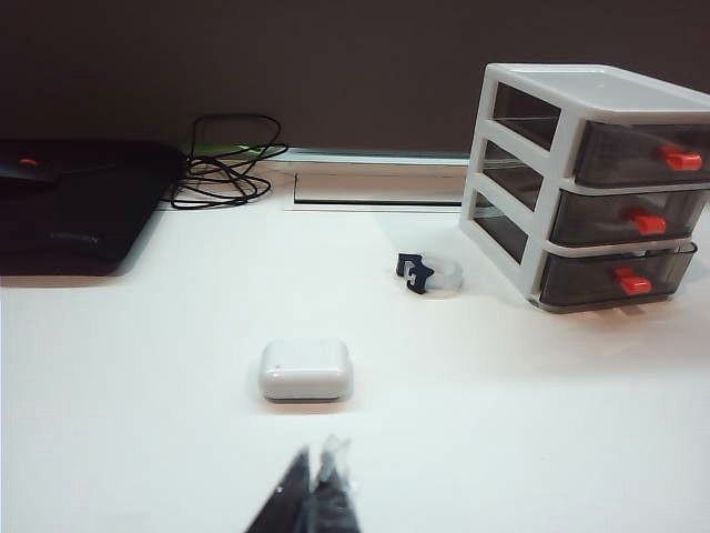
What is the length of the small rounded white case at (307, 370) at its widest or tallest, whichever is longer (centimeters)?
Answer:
5.6 centimeters
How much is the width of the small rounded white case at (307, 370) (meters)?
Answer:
0.039 meters
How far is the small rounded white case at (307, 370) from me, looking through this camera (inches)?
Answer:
11.9 inches
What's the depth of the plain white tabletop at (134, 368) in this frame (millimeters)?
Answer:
325 millimeters
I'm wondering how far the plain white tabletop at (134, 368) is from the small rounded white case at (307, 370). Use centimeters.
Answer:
11.6 centimeters
